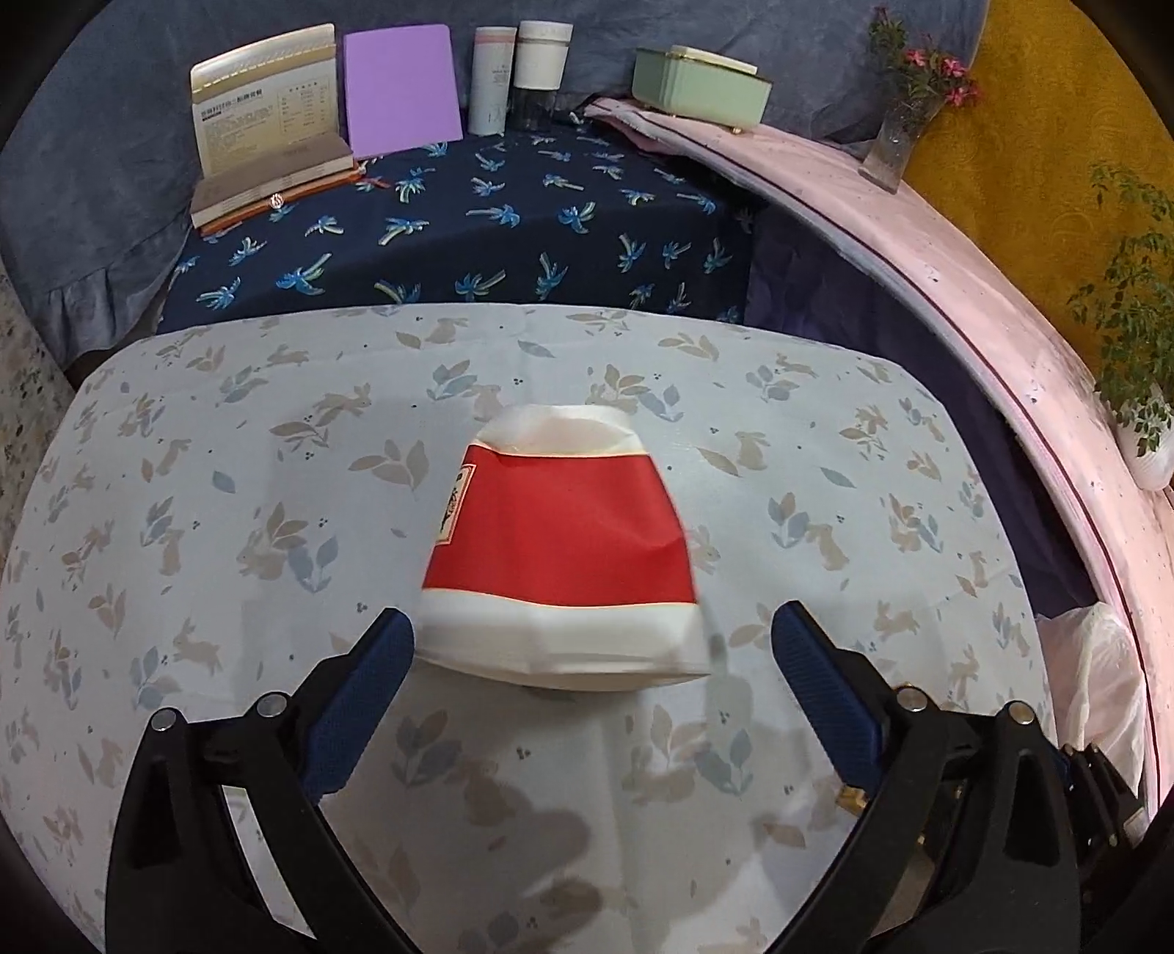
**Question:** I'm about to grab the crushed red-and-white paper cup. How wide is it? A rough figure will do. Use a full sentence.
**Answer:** The breadth of the crushed red-and-white paper cup is about 7 centimeters.

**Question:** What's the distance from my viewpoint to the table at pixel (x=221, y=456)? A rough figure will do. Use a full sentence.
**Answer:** The table is at a depth of 16 centimeters.

